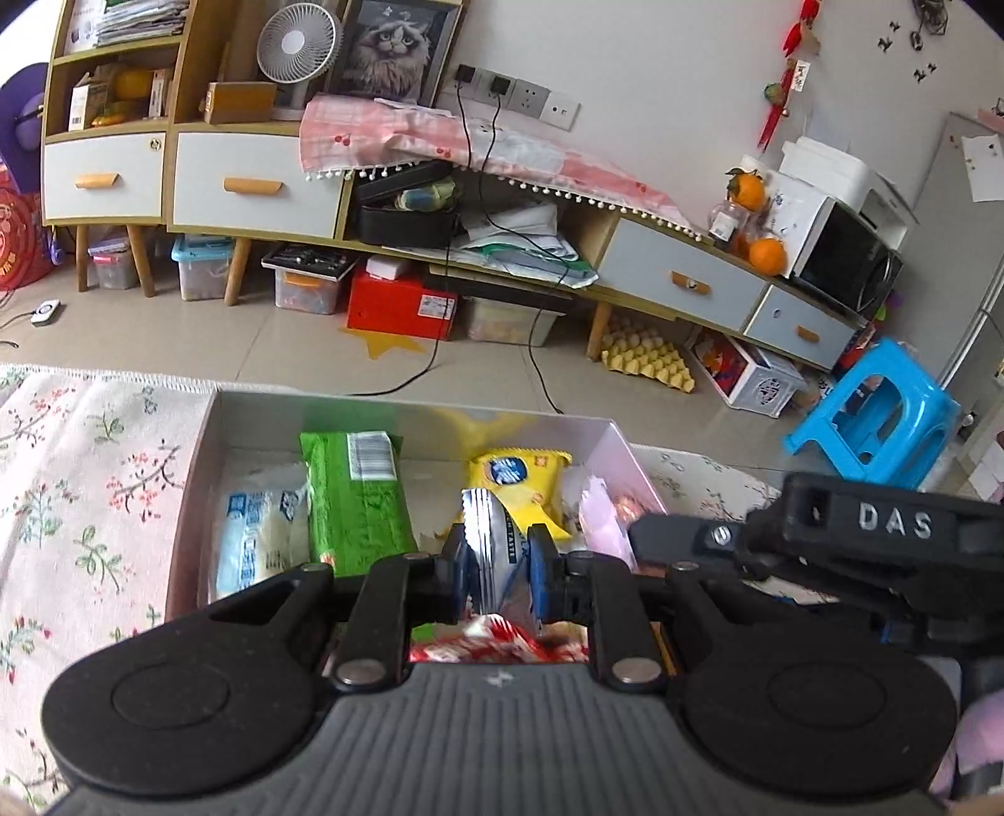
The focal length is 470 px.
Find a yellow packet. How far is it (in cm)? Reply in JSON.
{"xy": [521, 484], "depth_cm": 24.2}
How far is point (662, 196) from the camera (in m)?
0.907
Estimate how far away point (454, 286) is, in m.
0.927
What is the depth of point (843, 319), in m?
1.106
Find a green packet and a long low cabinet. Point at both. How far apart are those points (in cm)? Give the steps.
Green packet: pixel (358, 493), depth ~ 19.5 cm
Long low cabinet: pixel (251, 189), depth ~ 69.8 cm
Gap across the image ~ 61.3 cm
Depth gap = 69.8 - 19.5 = 50.3 cm
Straight-line distance = sqrt(gap across the image**2 + depth gap**2) = sqrt(61.3**2 + 50.3**2) = 79.3 cm
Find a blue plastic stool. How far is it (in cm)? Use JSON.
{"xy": [879, 408], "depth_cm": 111.9}
